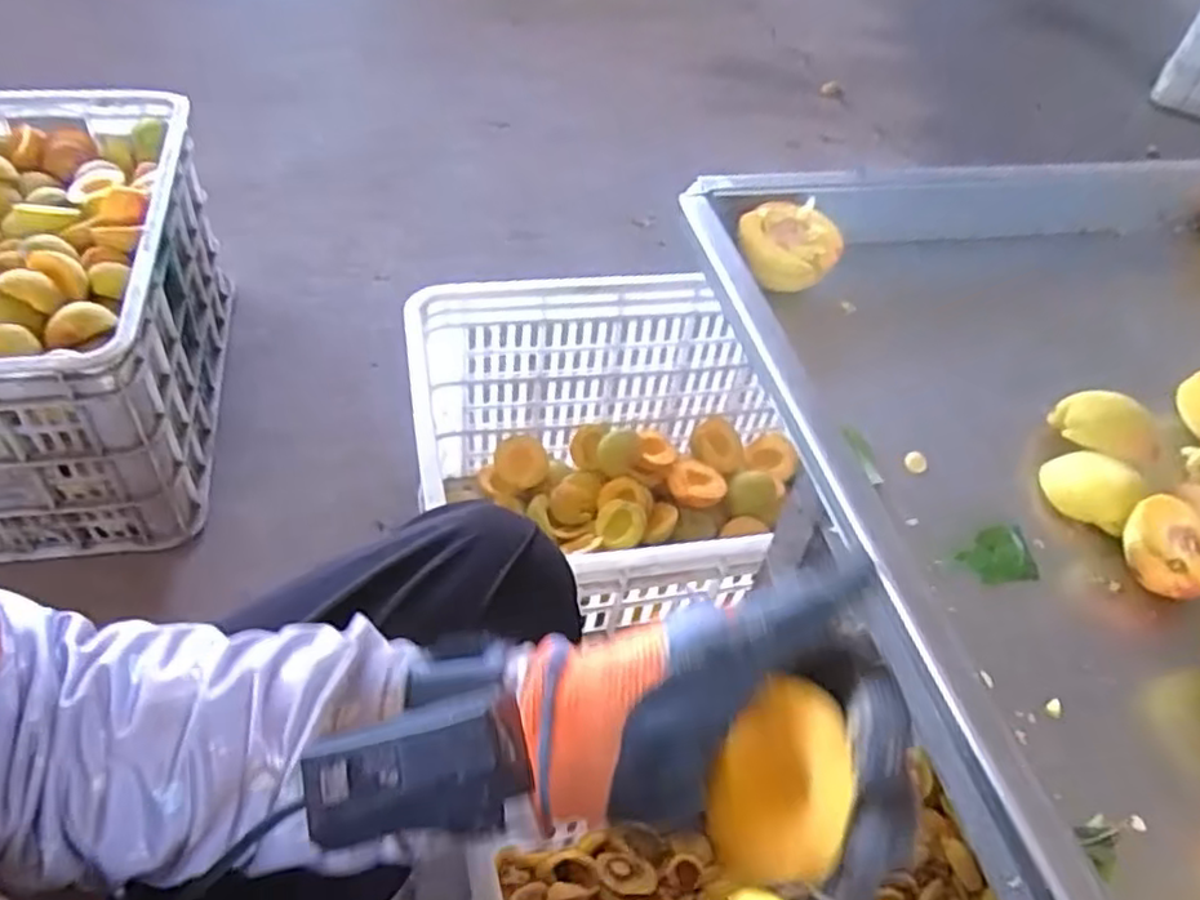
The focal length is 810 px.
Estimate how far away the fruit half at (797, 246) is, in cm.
60.9
